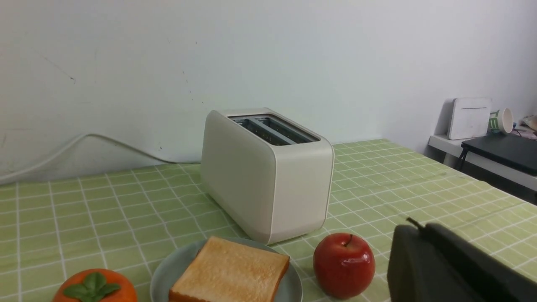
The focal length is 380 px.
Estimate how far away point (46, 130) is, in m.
0.69
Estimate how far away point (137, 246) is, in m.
0.55
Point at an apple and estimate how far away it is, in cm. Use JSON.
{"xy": [344, 264], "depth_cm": 47.4}
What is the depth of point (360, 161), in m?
1.01
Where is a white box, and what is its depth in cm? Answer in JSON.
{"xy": [468, 118], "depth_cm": 137.6}
